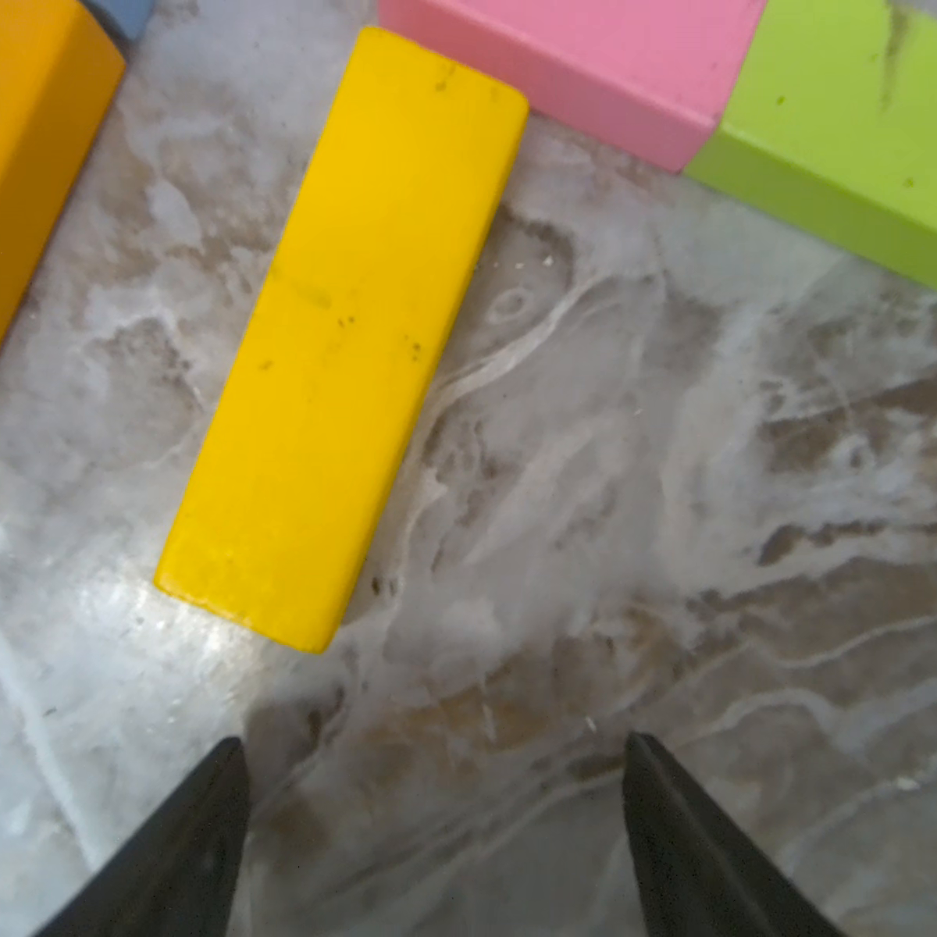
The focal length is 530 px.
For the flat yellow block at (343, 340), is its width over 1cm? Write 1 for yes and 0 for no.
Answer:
1
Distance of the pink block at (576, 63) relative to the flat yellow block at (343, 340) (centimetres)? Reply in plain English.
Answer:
In the real scene, the flat yellow block at (343, 340) and the pink block at (576, 63) are separated by 5.6cm, point to point.
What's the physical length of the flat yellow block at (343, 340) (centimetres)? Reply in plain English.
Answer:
Judging from the image, the flat yellow block at (343, 340) is about 8.9cm long.
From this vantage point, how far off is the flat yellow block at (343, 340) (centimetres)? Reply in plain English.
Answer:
The flat yellow block at (343, 340) lies at roughly 8.3cm from the camera.
